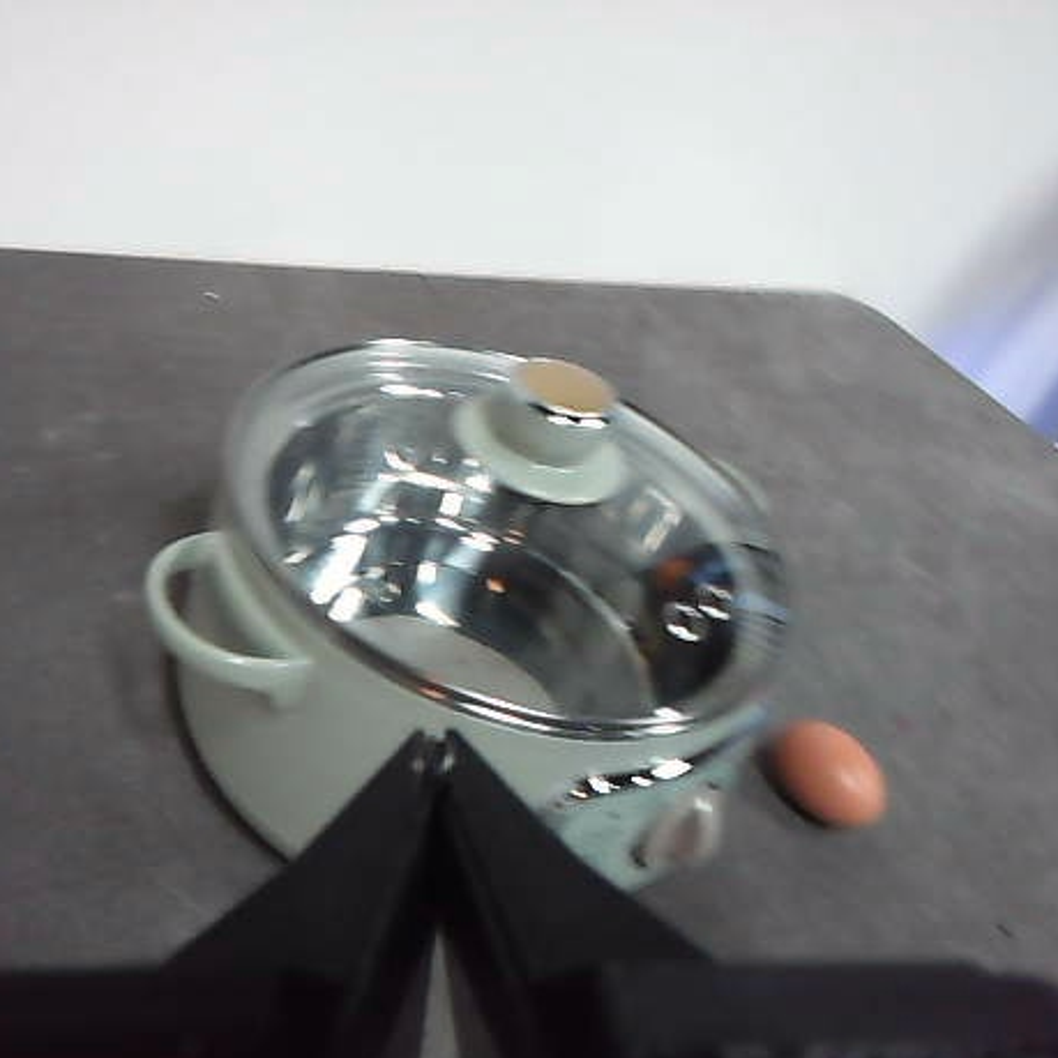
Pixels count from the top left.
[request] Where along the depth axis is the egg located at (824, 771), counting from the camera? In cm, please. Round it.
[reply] 52 centimeters.
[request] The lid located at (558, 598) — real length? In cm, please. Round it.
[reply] 23 centimeters.
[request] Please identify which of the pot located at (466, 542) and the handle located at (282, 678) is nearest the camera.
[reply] The handle.
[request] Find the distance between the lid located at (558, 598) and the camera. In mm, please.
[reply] 521 millimeters.
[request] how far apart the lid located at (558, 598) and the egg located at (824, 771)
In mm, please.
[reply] 156 millimeters.
